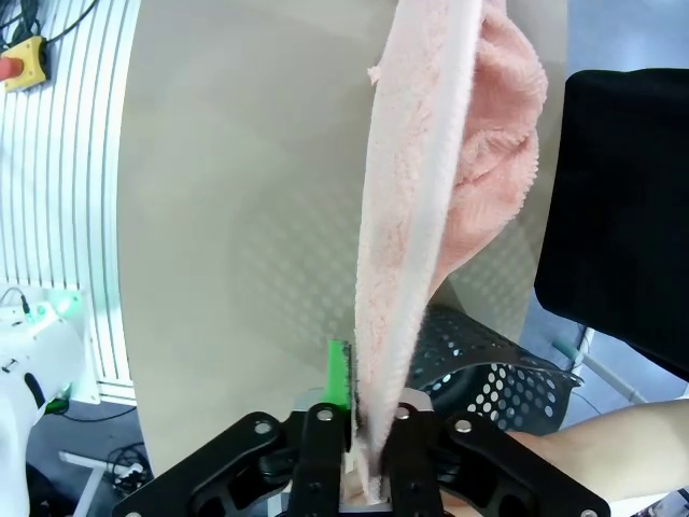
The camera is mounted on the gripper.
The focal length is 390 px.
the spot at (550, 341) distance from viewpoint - 1.77 m
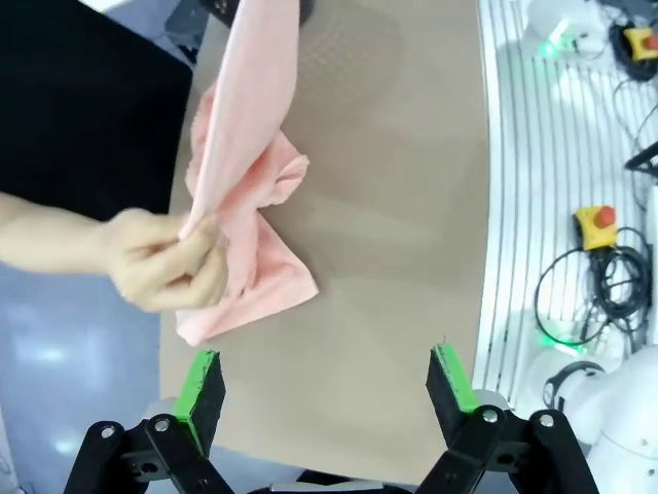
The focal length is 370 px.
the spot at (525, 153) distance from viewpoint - 0.69 m
